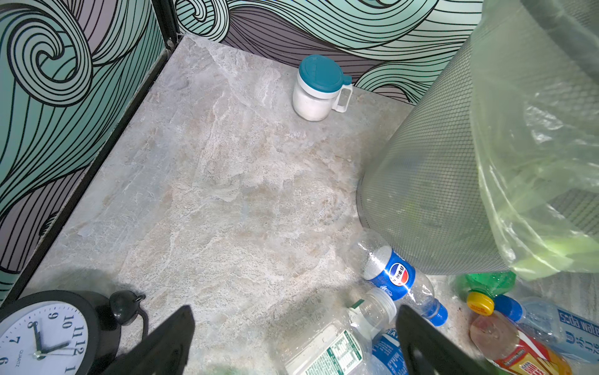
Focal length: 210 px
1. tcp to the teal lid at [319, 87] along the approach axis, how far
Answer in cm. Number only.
34.4
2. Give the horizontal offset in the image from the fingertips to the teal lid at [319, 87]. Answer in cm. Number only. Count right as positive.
4.7
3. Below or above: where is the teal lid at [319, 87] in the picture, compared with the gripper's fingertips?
above
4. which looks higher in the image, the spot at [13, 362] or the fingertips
the fingertips
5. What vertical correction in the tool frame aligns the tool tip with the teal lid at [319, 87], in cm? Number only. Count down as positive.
-7.6
